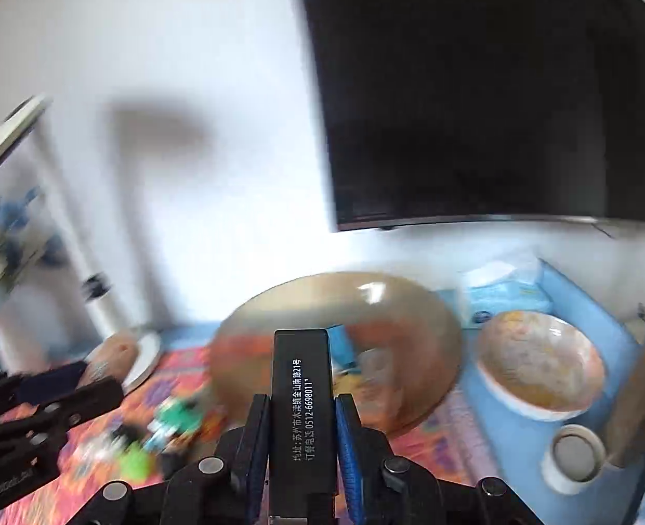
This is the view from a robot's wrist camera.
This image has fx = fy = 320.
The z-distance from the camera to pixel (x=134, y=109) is 14.5 inches.
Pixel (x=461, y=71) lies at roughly 11.4 inches from the camera.
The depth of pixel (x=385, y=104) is 12.1 inches.
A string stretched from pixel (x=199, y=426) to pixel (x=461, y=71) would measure 19.1 inches.
